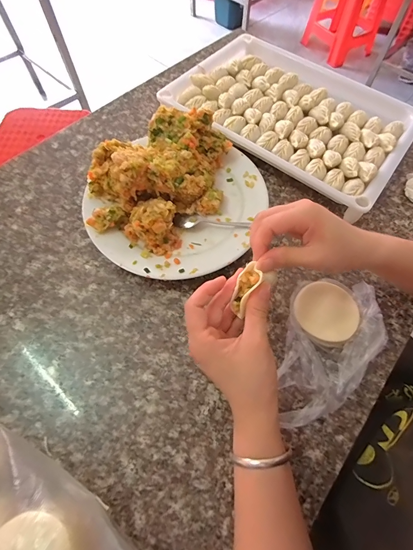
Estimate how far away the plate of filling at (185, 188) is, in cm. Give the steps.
Edge pixels: (83, 195), (268, 195)
Actual size ~ 24.8 cm
Size in the image = 268 - 83 = 185 px
Focal length ~ 310 px
Depth = focal length * actual size / size in the image = 310 * 24.8 / 185 = 41.6 cm
